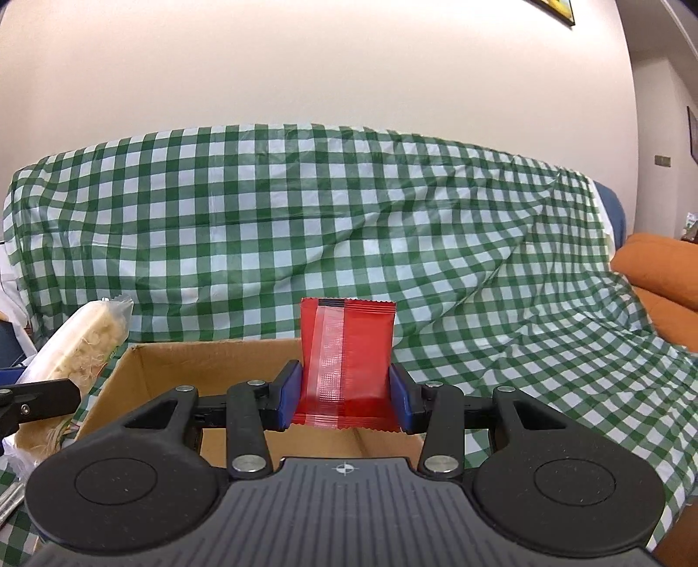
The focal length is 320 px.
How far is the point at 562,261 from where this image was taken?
80.3 centimetres

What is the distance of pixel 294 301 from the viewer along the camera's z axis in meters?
0.613

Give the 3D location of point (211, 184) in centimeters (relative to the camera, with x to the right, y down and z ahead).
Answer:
(-26.1, -21.0, 57.0)

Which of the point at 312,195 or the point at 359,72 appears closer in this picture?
the point at 312,195

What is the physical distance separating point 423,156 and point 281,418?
723 millimetres

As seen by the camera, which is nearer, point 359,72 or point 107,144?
point 107,144

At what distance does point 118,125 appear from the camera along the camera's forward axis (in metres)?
0.581

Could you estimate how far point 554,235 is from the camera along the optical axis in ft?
2.615

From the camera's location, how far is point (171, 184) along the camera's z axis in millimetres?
550

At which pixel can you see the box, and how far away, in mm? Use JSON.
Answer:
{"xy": [210, 362], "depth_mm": 365}

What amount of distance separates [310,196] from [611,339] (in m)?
0.801

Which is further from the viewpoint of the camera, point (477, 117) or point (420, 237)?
point (477, 117)

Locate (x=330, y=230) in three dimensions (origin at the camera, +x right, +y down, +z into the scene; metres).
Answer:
(-0.031, -0.122, 0.632)

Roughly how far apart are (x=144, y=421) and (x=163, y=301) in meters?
0.556

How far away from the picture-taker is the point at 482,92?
2.657ft

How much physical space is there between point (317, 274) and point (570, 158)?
3.631 ft

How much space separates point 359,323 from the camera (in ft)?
0.509

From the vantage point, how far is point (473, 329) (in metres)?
0.662
